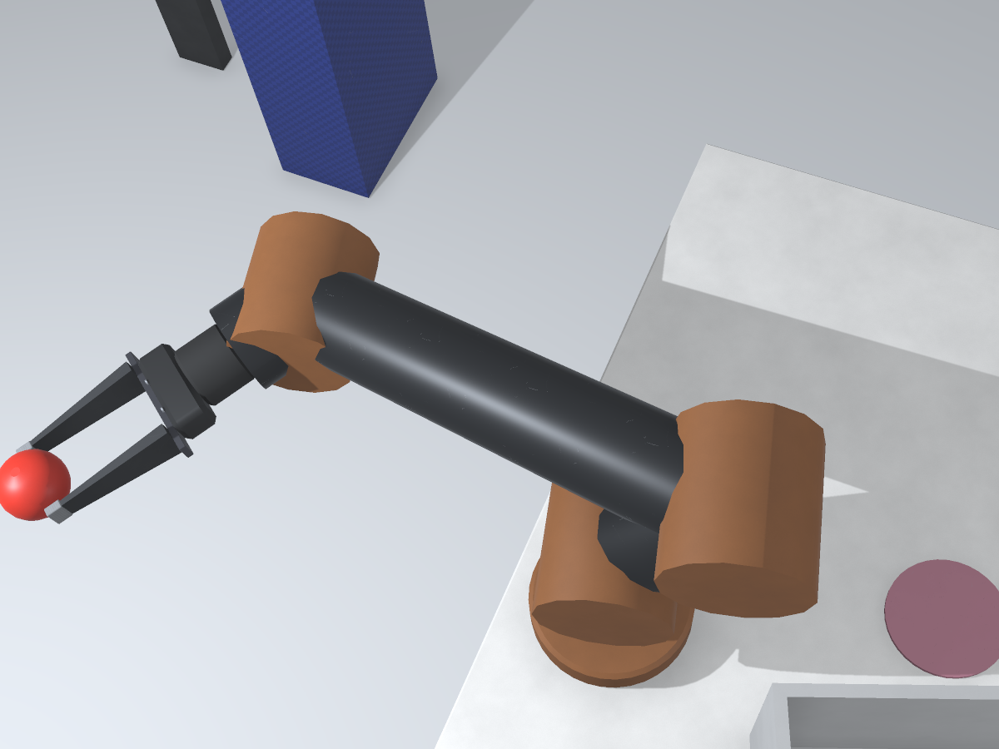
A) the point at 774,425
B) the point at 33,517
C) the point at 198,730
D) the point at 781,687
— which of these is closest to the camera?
the point at 774,425

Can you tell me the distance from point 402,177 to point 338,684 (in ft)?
2.895

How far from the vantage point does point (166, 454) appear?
109.1cm

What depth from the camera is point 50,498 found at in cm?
107.3

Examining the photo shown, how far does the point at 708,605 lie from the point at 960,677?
1.025 feet

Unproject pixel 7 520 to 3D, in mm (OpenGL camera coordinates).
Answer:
(-756, -225, -1986)

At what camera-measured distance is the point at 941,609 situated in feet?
3.636

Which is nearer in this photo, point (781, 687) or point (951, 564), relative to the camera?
point (781, 687)

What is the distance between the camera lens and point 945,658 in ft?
3.571

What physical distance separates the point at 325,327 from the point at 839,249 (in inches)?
21.42

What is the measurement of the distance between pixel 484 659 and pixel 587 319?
1024 millimetres

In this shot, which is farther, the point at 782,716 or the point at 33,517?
the point at 33,517

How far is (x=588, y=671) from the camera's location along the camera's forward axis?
1076mm

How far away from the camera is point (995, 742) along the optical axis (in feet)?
3.369

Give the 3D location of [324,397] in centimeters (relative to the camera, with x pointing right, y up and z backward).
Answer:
(-27.8, -3.6, -204.5)

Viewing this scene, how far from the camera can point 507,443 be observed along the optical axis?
96.0cm

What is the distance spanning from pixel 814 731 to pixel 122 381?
2.104 feet

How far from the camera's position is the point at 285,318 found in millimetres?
1051

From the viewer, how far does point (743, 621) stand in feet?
3.676

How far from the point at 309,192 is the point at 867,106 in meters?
0.978

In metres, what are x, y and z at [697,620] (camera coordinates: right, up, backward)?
(0.172, -0.214, -1.124)

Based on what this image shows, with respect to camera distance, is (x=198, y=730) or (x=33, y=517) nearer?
(x=33, y=517)

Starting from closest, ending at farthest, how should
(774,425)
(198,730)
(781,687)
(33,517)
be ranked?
(774,425), (781,687), (33,517), (198,730)
